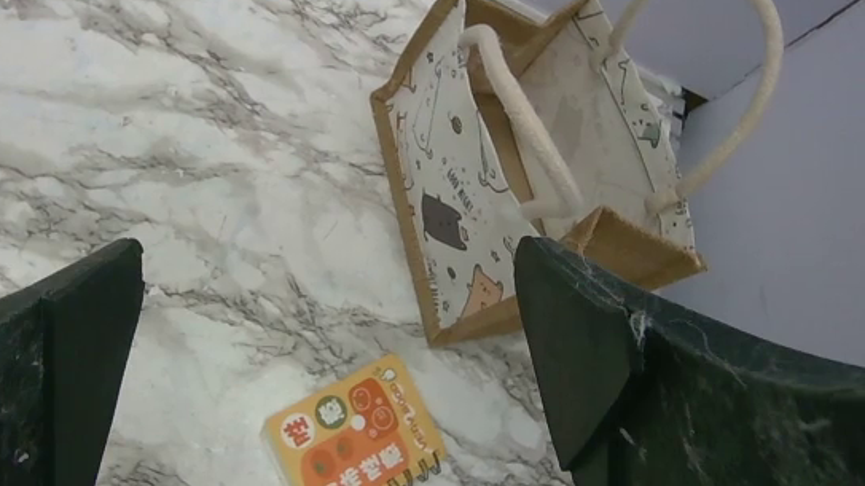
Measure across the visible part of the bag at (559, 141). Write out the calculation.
True span ≈ 27.1 cm
Edges: (387, 176), (768, 99)
Apparent span = sqrt((768 - 387)^2 + (176 - 99)^2) = 389 px
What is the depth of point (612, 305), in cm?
9.8
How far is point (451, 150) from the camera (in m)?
0.416
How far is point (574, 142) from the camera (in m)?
0.500
